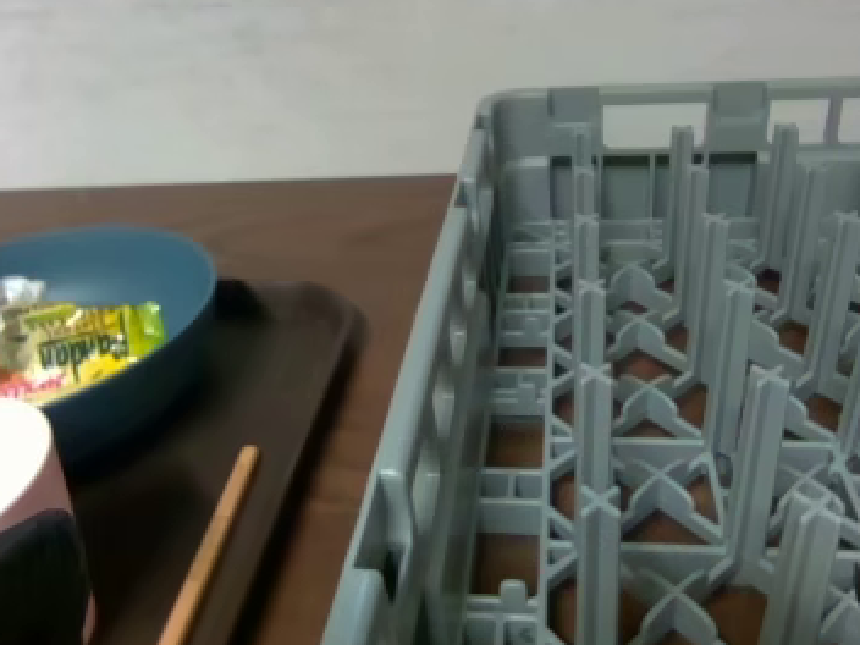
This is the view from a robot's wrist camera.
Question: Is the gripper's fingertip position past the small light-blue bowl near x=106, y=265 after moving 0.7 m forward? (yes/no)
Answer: Yes.

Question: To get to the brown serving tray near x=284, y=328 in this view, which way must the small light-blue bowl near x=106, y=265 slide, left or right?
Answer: Right.

